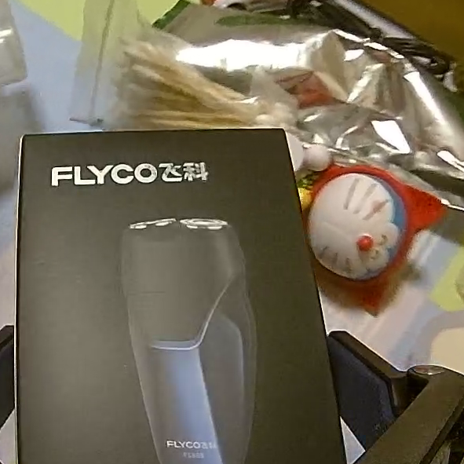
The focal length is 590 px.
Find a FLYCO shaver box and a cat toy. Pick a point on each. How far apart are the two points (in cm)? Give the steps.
FLYCO shaver box: at (170, 308), depth ≈ 12.9 cm
Cat toy: at (358, 230), depth ≈ 20.5 cm
Difference in the image plane ≈ 6.8 cm
Depth difference = 20.5 - 12.9 = 7.6 cm
Straight-line distance = sqrt(difference in the image plane^2 + depth difference^2) = sqrt(6.8^2 + 7.6^2) = 10.2 cm
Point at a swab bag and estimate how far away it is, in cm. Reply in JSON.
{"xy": [170, 81], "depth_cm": 23.8}
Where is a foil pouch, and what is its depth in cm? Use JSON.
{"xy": [373, 96], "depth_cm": 25.1}
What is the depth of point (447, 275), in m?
0.239
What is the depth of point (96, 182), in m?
0.144
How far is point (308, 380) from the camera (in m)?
0.123
